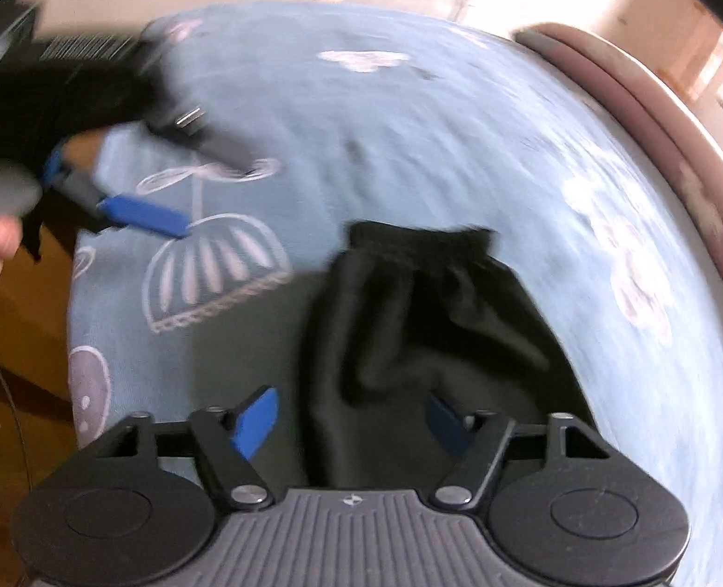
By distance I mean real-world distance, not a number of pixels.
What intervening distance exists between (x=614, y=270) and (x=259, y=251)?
351mm

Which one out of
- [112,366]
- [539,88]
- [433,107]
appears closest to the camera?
[112,366]

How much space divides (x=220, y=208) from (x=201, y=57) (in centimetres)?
28.7

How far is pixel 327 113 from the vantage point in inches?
12.11

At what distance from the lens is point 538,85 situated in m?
0.53

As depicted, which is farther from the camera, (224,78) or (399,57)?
(399,57)

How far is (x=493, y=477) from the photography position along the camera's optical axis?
0.196ft

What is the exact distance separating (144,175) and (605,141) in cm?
71.3

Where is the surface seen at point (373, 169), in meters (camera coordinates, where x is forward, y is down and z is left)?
(0.279, -0.104, -0.010)

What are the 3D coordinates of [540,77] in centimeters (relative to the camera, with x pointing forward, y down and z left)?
(56.6, -46.7, -38.4)

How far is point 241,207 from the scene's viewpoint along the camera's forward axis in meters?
0.24

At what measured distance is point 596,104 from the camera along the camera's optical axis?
0.62 metres

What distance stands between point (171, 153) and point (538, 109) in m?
0.52

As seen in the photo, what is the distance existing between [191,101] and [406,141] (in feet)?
0.74

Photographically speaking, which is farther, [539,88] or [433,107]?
[539,88]

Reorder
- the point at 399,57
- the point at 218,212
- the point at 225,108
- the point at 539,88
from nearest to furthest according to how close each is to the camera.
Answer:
the point at 218,212 < the point at 225,108 < the point at 399,57 < the point at 539,88

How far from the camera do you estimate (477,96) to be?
15.98 inches

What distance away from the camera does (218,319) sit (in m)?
0.19

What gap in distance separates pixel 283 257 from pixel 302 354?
0.07m

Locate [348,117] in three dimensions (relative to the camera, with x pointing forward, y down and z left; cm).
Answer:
(31.0, -17.2, 1.2)

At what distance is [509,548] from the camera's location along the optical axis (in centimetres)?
4.0

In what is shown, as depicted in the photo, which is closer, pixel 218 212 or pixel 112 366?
pixel 112 366

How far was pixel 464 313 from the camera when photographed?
189mm
